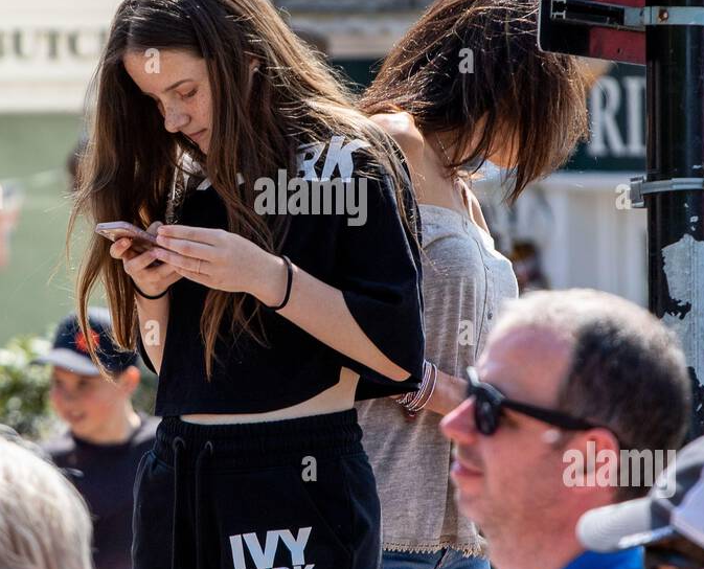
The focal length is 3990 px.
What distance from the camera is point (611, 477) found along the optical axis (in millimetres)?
5362

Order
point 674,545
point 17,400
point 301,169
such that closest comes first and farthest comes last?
point 674,545
point 301,169
point 17,400

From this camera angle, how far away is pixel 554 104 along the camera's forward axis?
7.69m

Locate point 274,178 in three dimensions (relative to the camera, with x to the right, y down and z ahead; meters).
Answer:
(-0.13, -0.18, 6.74)

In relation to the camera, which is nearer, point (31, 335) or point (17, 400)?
point (17, 400)

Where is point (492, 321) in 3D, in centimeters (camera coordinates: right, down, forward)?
(27, 7, 761)

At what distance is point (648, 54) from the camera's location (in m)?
6.95

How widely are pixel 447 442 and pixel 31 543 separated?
2.21 meters

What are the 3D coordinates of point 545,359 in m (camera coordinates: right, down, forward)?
(0.26, 0.10, 5.39)

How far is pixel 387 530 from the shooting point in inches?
287

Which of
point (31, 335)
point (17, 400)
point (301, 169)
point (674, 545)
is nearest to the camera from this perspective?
point (674, 545)

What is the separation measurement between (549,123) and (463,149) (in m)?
0.19

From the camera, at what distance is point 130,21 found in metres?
6.79

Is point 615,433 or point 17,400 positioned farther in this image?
point 17,400

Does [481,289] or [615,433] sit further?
[481,289]

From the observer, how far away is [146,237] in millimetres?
6567

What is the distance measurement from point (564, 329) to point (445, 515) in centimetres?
205

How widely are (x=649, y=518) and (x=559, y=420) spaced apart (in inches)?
10.1

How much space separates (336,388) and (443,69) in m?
1.14

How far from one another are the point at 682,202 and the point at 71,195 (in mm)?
1422

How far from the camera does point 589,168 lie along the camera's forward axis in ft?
67.0

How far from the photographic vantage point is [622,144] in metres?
20.1

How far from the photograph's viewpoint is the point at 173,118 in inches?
270
